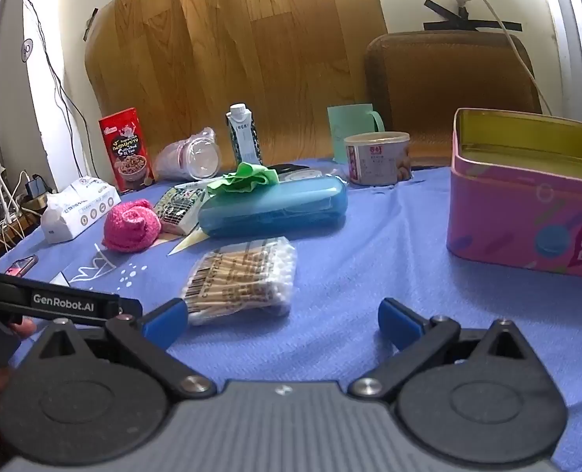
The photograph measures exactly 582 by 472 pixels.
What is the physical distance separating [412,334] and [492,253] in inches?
4.88

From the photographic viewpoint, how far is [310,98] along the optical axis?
556mm

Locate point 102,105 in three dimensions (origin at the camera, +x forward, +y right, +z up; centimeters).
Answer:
(65.0, -54.8, 37.8)

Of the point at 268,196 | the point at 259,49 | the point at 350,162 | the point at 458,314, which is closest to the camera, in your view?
the point at 458,314

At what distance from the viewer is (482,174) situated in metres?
0.152

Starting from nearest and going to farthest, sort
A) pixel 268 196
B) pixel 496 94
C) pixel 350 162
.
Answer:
1. pixel 268 196
2. pixel 350 162
3. pixel 496 94

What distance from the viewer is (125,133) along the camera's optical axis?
538 millimetres

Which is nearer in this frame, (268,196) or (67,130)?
(268,196)

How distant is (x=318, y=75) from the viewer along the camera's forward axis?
52.7 cm

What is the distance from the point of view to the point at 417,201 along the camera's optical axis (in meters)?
0.272

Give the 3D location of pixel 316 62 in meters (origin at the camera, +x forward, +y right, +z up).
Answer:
(0.513, 0.054, 0.352)

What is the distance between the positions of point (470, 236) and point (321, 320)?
0.120m

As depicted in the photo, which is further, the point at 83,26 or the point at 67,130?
the point at 67,130

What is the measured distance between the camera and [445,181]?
313 millimetres

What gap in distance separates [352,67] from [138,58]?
53.1 centimetres

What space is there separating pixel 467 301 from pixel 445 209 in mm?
129

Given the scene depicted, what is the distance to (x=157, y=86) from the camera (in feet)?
1.980

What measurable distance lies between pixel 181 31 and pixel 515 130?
28.08 inches

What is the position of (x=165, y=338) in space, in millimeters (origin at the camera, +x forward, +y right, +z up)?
(102, -49, -41)

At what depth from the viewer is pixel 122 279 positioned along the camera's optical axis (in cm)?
24.9

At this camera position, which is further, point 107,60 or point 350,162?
point 107,60

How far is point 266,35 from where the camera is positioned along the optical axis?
499mm

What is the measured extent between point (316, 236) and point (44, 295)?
0.213m
